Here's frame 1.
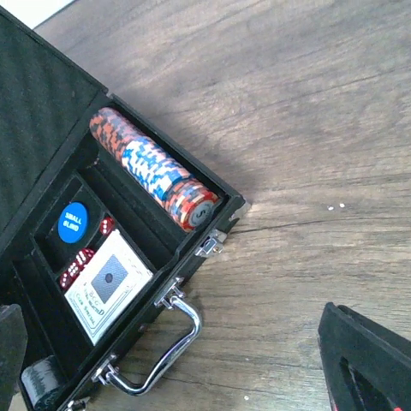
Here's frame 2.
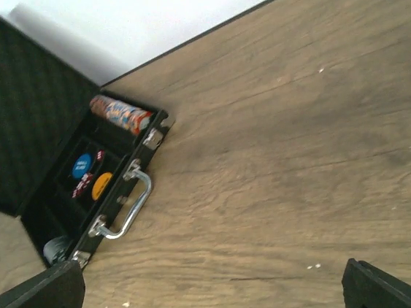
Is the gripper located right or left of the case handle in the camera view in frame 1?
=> right
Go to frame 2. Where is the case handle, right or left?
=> left
